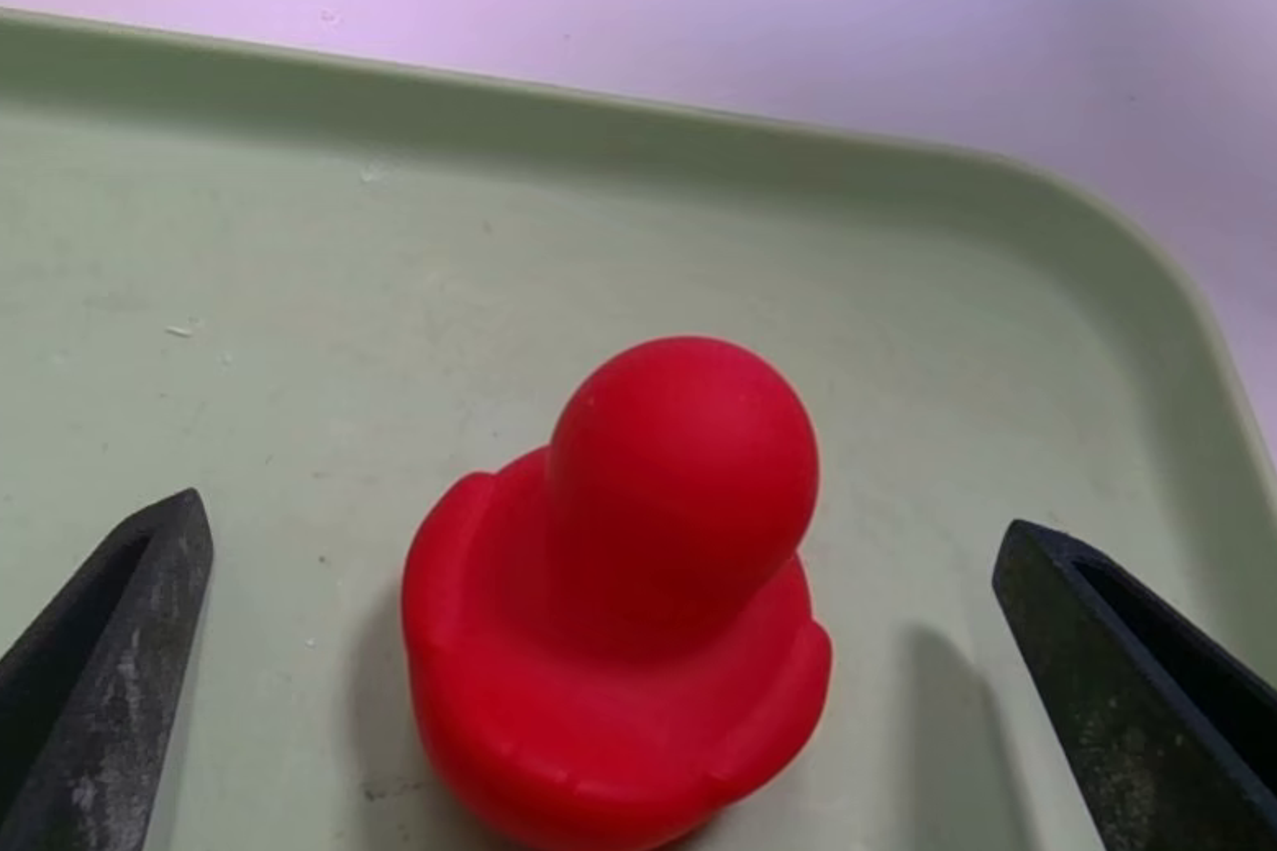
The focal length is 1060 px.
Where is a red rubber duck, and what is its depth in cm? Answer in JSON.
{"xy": [618, 648], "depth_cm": 10.2}
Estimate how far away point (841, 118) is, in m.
0.19
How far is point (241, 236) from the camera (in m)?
0.16
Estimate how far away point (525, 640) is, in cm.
10.2
